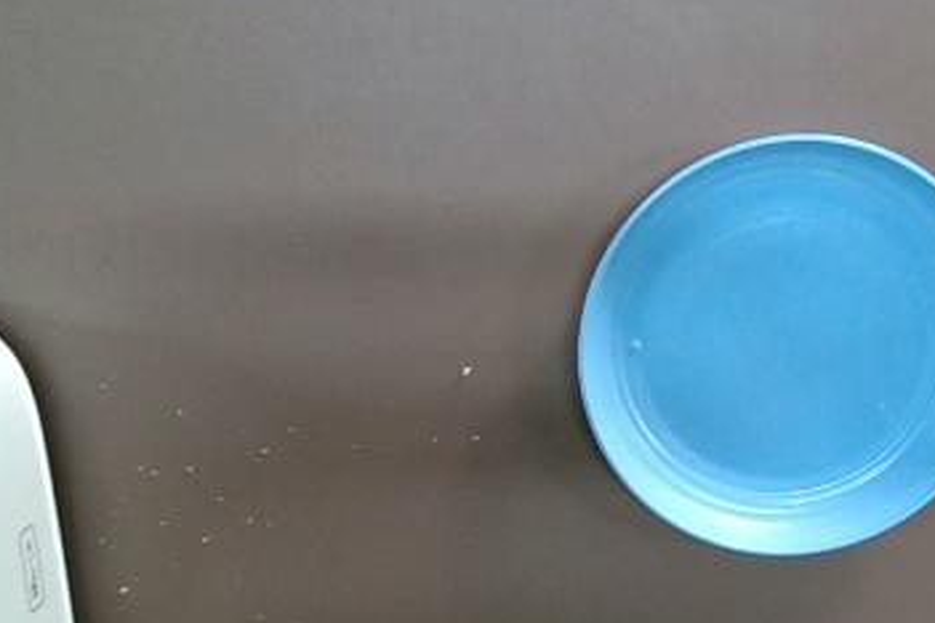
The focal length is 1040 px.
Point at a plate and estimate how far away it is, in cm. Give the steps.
Position in the image: (792, 344)
Endpoints: (793, 137), (793, 552)
Size in the image = 552 - 137 = 415 px
True size ≈ 19.7 cm
Distance from the camera = focal length × true size / size in the image = 1040 × 19.7 / 415 = 49.4 cm
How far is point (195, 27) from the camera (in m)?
0.45
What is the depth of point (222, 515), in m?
0.49
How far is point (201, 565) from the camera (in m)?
0.50
